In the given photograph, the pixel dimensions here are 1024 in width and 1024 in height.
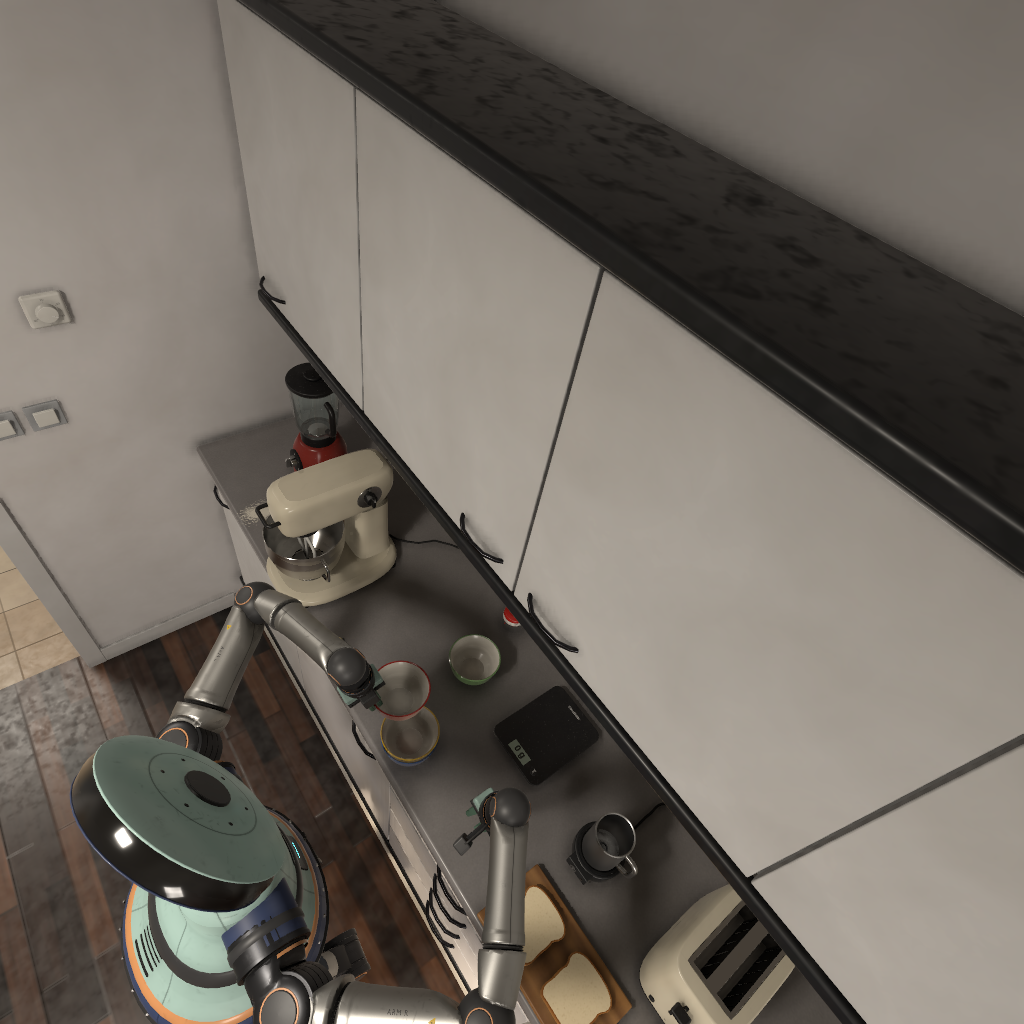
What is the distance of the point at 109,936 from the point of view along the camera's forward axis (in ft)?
6.170

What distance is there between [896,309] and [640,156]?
0.398 metres

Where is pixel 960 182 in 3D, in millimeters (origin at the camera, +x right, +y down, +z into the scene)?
(505, -371, 708)

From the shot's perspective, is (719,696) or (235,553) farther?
(235,553)

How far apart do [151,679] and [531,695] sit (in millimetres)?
1635

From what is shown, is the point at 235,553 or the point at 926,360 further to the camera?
the point at 235,553

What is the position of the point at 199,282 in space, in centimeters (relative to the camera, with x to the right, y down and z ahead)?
(-83.3, -61.2, 167.9)

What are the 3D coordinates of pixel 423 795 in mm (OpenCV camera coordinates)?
(-199, 638, 1417)

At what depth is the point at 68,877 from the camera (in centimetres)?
195.9

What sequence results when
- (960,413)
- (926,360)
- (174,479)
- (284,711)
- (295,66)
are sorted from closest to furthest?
(960,413) → (926,360) → (295,66) → (174,479) → (284,711)

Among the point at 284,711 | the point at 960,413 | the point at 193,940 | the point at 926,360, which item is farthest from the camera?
the point at 284,711

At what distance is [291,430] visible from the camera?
2.109 m

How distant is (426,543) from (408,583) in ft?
0.505

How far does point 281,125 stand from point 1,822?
2.264 meters

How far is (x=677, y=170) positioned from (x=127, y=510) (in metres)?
1.938

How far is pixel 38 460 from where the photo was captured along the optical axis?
1741mm

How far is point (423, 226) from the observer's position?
0.977 m

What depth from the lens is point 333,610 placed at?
5.540ft

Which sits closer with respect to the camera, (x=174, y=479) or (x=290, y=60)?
(x=290, y=60)

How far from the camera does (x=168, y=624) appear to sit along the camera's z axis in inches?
98.14

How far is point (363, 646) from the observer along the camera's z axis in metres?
1.633

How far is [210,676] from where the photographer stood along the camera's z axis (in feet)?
3.915

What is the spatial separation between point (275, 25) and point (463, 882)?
1.664 meters
